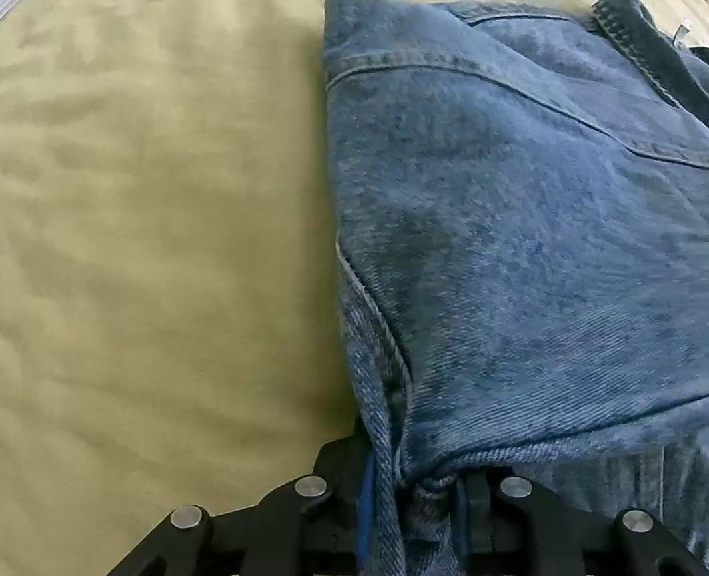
Where in the image can you see a blue denim jacket?

(x=573, y=226)

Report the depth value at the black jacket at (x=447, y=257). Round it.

I'd need a view that shows the black jacket, and this one doesn't.

